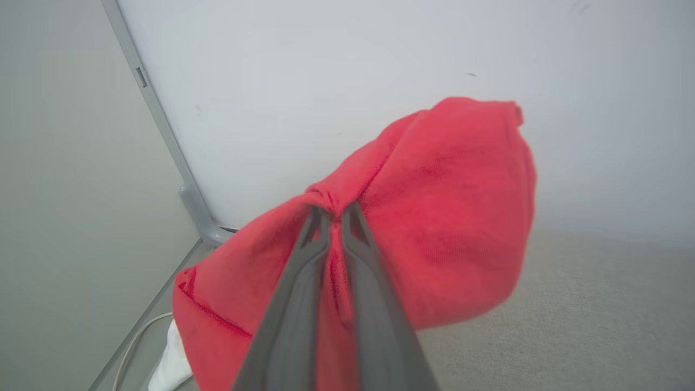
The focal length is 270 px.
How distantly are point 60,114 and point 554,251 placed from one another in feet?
2.454

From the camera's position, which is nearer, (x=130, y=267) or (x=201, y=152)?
(x=130, y=267)

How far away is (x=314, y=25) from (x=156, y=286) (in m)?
0.668

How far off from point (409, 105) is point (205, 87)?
42.6cm

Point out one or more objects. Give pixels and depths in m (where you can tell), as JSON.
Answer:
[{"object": "garment", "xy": [434, 216]}, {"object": "grey upright post", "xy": [162, 131], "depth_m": 0.576}]

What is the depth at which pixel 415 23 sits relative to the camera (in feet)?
1.250

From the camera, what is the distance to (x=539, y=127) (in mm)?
408

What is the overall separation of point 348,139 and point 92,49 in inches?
18.20

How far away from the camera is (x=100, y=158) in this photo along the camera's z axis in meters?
0.460

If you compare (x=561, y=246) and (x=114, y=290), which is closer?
(x=561, y=246)

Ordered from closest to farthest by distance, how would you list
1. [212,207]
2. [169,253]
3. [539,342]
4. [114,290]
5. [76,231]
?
[539,342] < [76,231] < [114,290] < [169,253] < [212,207]

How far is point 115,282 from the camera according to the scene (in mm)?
517

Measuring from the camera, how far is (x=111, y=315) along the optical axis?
0.513 metres

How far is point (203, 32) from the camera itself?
488mm

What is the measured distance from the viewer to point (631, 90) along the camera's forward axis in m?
0.343

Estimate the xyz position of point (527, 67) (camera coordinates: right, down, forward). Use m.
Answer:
(0.260, -0.170, 0.369)

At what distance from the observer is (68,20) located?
379 mm

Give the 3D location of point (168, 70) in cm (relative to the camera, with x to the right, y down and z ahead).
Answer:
(-38.3, -25.1, 56.3)
